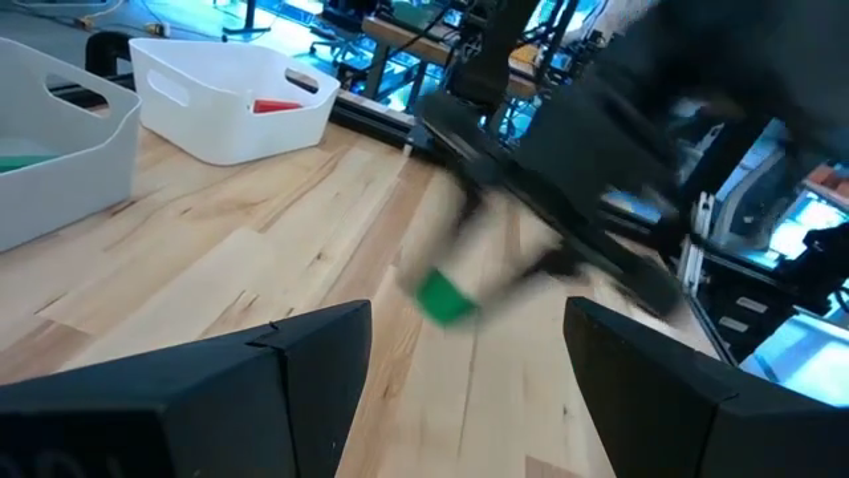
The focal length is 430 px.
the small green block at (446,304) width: 3.1 centimetres.
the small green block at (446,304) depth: 24.6 centimetres.
